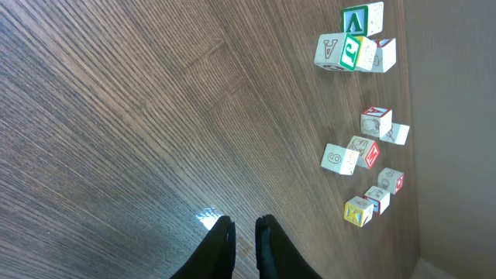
Before approaching the green-faced cube at (338, 46), how far must I move horizontally and vertically to be lined up in centimeters?
8.6 cm to the right; 4.8 cm up
How far apart are the jaw tips and the pale cube at (362, 144) in centimeters?
approximately 27.7 cm
Test item: indicate whether the white cube at (339, 157) is located left or right of the gripper.
right
